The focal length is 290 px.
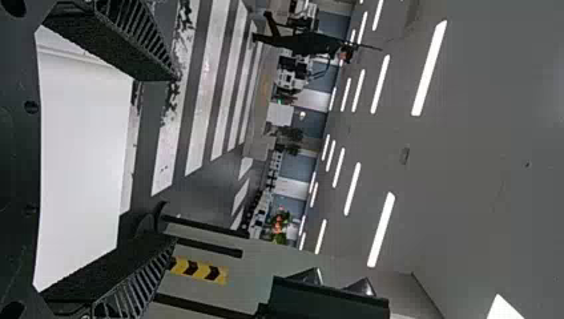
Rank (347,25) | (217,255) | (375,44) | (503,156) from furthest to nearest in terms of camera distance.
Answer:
(347,25)
(375,44)
(217,255)
(503,156)

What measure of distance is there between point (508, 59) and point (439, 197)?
1.384 m

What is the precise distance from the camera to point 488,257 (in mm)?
2109

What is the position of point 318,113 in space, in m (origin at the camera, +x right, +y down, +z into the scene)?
(1.645, -2.017, 13.057)

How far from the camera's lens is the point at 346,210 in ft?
21.995

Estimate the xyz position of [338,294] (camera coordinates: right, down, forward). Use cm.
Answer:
(33.7, 81.7, 171.8)

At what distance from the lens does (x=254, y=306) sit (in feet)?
8.136

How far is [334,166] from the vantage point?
960.5cm

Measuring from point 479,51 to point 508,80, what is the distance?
68.8cm

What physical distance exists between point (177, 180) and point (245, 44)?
2645 millimetres

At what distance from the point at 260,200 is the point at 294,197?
5.863ft

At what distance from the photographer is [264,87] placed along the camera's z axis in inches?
279.62

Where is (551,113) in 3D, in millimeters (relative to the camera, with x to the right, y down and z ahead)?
(1753, -291, 1862)

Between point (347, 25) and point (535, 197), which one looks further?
point (347, 25)

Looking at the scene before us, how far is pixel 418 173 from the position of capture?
140.27 inches

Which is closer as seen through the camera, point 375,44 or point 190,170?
point 190,170

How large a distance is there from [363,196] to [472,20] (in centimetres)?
343.3

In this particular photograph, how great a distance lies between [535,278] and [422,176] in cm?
181.0

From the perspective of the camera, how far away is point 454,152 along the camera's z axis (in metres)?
2.863

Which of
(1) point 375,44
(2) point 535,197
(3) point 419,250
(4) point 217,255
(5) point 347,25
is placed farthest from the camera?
(5) point 347,25

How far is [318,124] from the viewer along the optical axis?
13072 millimetres

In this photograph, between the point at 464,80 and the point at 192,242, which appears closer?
the point at 192,242

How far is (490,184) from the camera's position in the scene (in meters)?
2.270
